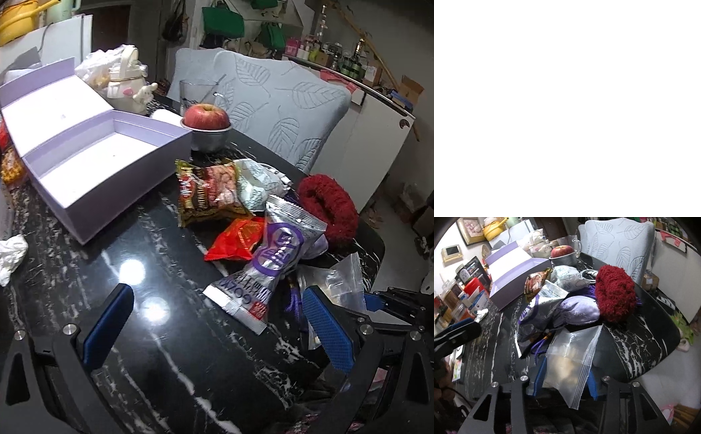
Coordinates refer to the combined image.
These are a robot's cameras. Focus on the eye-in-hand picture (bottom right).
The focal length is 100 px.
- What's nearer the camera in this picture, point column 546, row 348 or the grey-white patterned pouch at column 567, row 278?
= point column 546, row 348
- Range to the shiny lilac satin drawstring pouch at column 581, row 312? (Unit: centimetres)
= 14
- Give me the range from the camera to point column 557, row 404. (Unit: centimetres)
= 11
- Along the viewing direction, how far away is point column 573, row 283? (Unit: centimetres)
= 19
